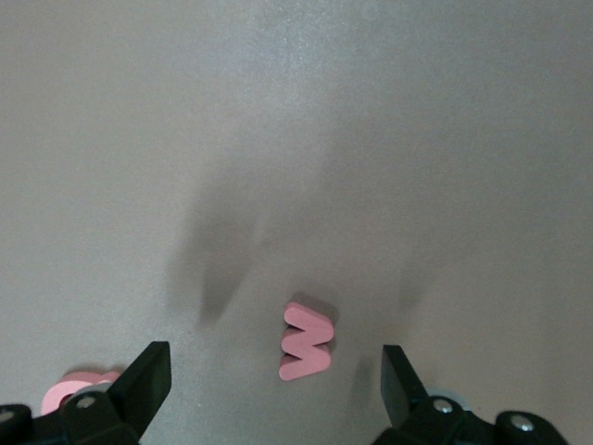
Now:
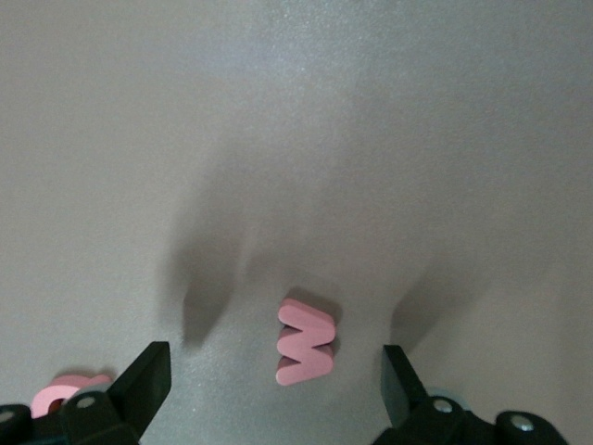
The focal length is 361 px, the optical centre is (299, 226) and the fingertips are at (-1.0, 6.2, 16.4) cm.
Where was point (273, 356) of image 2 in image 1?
[276, 353]
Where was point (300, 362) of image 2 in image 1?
[302, 359]
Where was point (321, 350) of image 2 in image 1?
[320, 349]
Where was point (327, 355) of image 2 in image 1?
[326, 353]
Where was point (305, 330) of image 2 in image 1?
[307, 330]
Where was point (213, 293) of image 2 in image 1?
[217, 292]
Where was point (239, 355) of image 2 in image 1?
[243, 352]
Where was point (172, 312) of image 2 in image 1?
[178, 311]
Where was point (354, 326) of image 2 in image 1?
[349, 327]
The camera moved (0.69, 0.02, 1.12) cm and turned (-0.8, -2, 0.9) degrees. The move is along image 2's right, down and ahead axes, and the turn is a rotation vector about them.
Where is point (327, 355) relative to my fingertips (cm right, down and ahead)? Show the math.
Same point in image 1: (326, 353)
Lens distortion: small
With the camera's turn undone = (326, 353) rotated by (0.8, 2, -0.9) degrees = (341, 347)
Parallax in x = 341 - 327 = 14 px
Pixels from centre = 341 - 299 = 42 px
Depth = (focal length × move right - pixels from centre × move ahead) / parallax = (361 × 0.69 - 42 × 1.12) / 14 = (249.09 - 47.04) / 14 = 202.05 / 14 = 14.4 cm
Right of the camera = (x - centre x) × depth / focal length = (327 - 299) × 14.4 / 361 = 1.1 cm
Down from the camera = (y - centre y) × depth / focal length = (355 - 226) × 14.4 / 361 = 5.1 cm
From the fingertips = (right, down, depth) - fingertips = (1.1, 5.1, 14.4) - (-1.0, 6.2, 16.4) = (2.1, -1.1, -2.0) cm
Would closing now pinch that exact spot? maybe
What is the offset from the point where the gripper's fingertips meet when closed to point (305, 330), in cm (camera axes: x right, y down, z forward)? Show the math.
Same point in image 1: (307, 330)
Lens distortion: small
With the camera's turn undone = (307, 330) rotated by (0.8, 2, -0.9) degrees = (321, 324)
Parallax in x = 321 - 305 = 16 px
Pixels from centre = 321 - 299 = 22 px
Depth = (focal length × move right - pixels from centre × move ahead) / parallax = (361 × 0.69 - 22 × 1.12) / 16 = (249.09 - 24.64) / 16 = 224.45 / 16 = 14.0 cm
Right of the camera = (x - centre x) × depth / focal length = (305 - 299) × 14.0 / 361 = 0.2 cm
Down from the camera = (y - centre y) × depth / focal length = (330 - 226) × 14.0 / 361 = 4.0 cm
From the fingertips = (right, down, depth) - fingertips = (0.2, 4.0, 14.0) - (-1.0, 6.2, 16.4) = (1.2, -2.2, -2.4) cm
Would closing now pinch that exact spot? no
